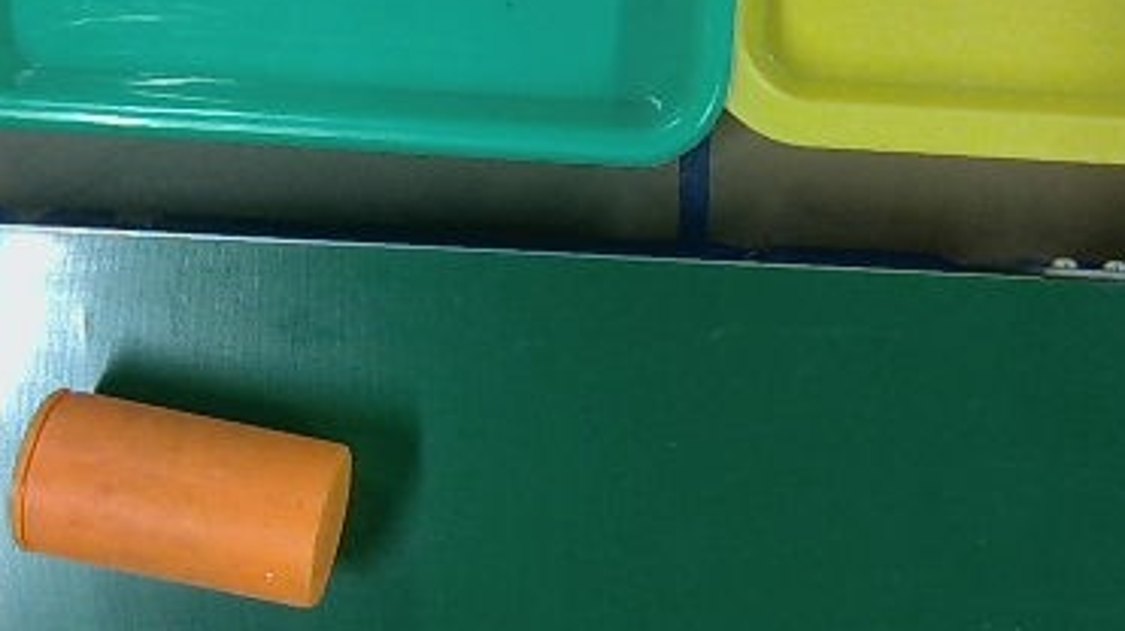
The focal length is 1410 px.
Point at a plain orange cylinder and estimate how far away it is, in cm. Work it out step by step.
Position in the image: (131, 489)
Edge pixels: (20, 464), (340, 529)
Size in the image = √((340 − 20)² + (529 − 464)²) = 327 px
Actual size ≈ 8.7 cm
Depth = focal length × actual size ÷ size in the image = 1410 × 8.7 ÷ 327 = 37.5 cm
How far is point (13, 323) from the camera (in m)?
0.404
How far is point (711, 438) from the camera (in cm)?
40.6
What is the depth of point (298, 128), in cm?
43.2
